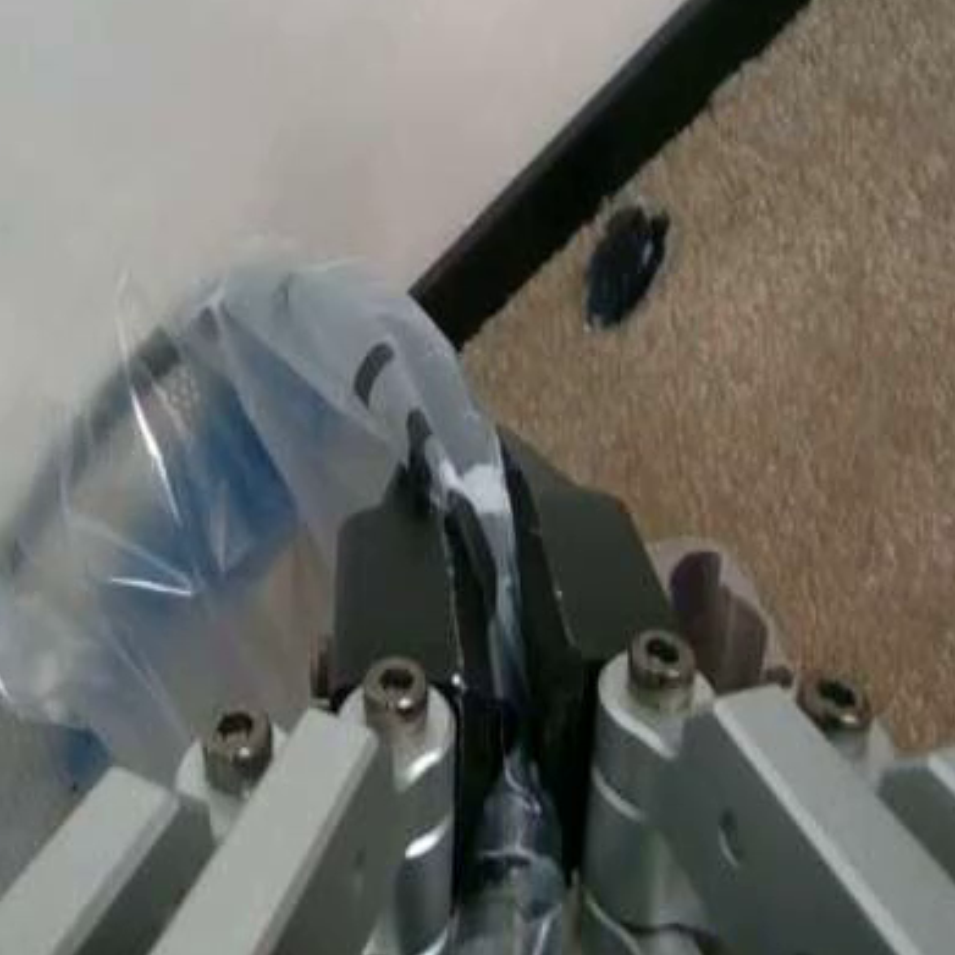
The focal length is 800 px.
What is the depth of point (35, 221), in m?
0.41
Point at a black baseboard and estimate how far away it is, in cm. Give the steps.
Pixel: (631, 133)
Endpoints: (632, 56), (694, 119)
Apparent span = √((694 - 632)² + (119 - 56)²) = 88 px
Actual span ≈ 4.7 cm
Distance from the camera = focal length · actual span / apparent span = 800 · 4.7 / 88 = 42.7 cm
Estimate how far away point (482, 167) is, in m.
0.45
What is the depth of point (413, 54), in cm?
40.6
